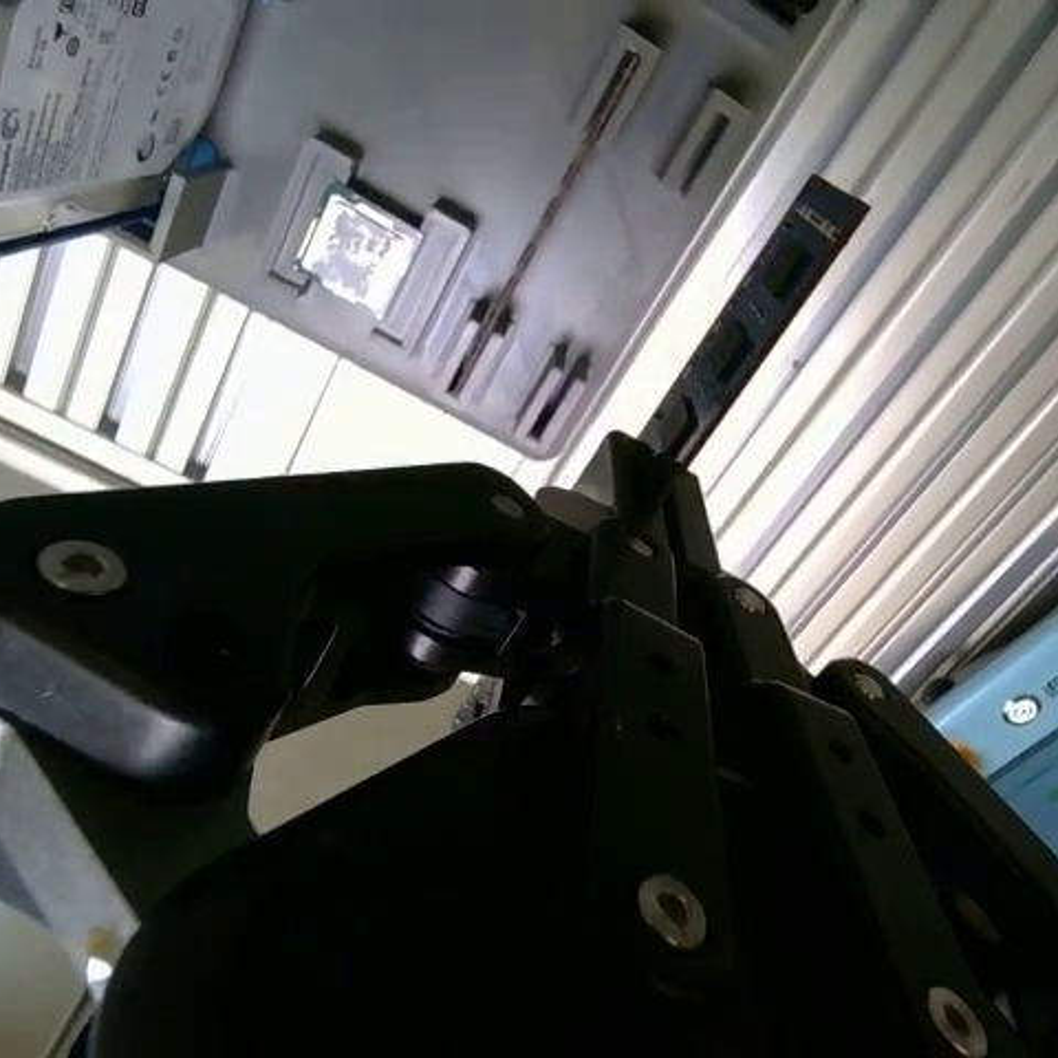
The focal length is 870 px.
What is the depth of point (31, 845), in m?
0.068
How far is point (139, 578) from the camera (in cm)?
7.4
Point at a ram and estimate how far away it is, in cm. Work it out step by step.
Location: (759, 311)
Opposite edges: (662, 451), (841, 189)
Size in the image = sqrt((841 - 662)^2 + (451 - 189)^2) = 317 px
Physical size: about 5.1 cm
Depth = focal length * physical size / size in the image = 870 * 5.1 / 317 = 14.0 cm
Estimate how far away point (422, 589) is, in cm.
10.1
